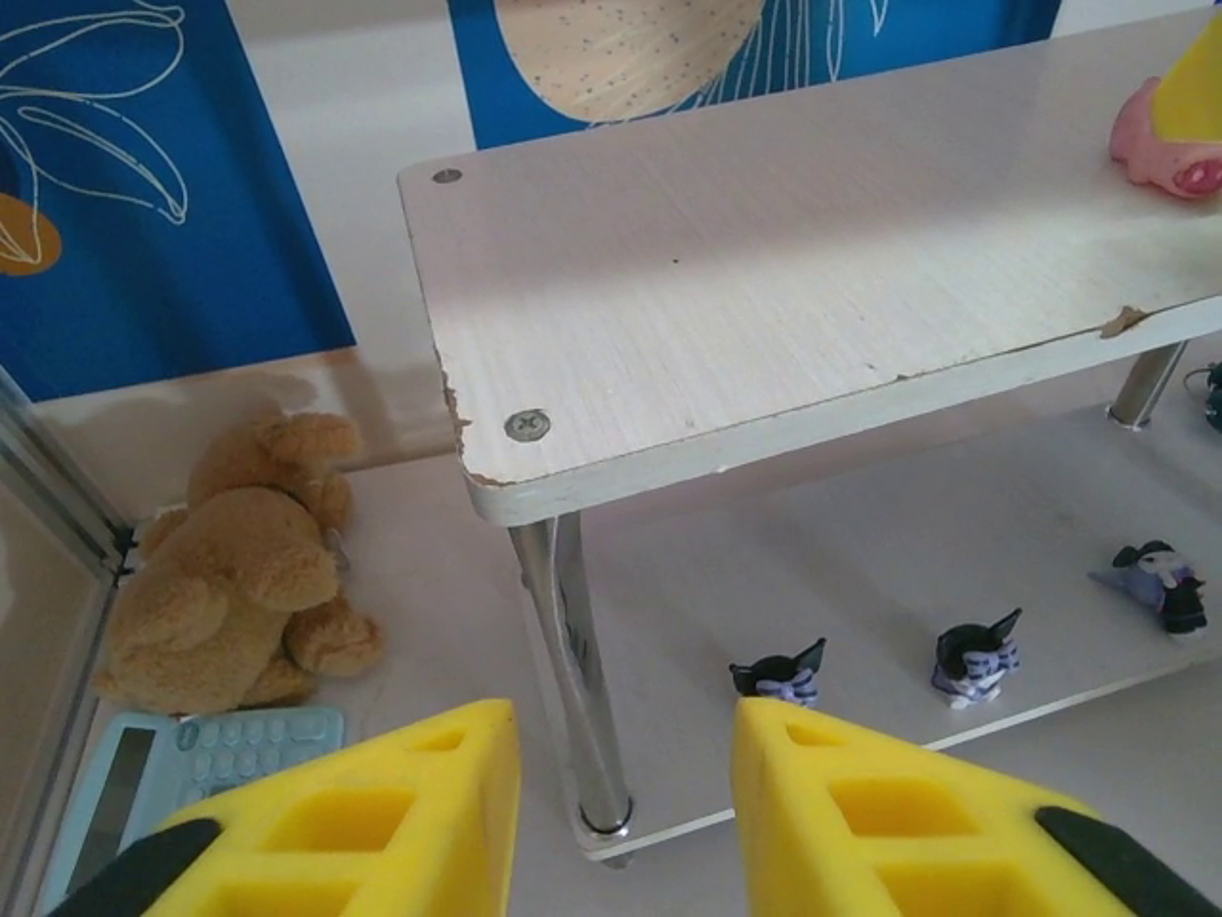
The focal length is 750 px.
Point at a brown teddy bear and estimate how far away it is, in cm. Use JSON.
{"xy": [235, 612], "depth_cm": 46.7}
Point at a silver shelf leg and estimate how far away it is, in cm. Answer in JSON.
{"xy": [548, 545], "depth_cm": 21.6}
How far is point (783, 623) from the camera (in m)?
0.469
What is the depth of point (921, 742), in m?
0.412
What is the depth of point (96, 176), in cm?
47.3
